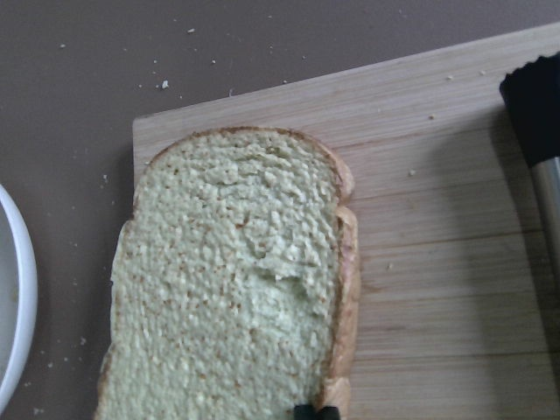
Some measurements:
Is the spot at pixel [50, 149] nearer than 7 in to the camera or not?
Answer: nope
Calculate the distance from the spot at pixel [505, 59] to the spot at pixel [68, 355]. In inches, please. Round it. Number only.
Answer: 11
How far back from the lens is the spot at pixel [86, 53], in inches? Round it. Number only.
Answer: 11
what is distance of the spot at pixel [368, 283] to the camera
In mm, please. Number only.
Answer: 172
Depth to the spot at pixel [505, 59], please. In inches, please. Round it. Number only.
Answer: 7
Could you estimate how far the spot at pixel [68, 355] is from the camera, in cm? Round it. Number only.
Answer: 23
